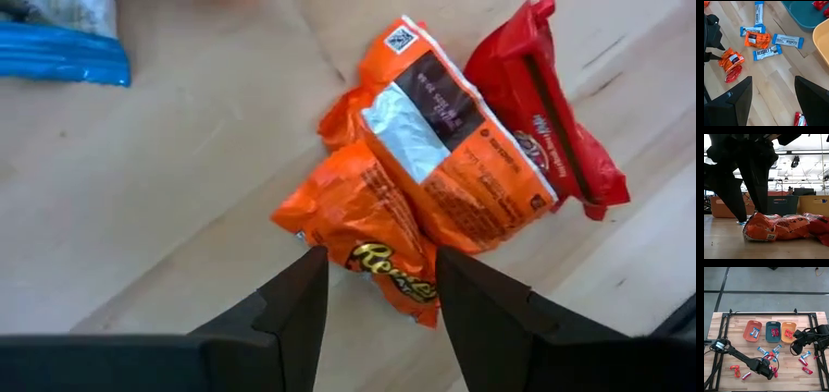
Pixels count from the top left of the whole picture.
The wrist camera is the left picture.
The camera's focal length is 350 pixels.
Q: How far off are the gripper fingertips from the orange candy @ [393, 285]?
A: Approximately 1.1 cm.
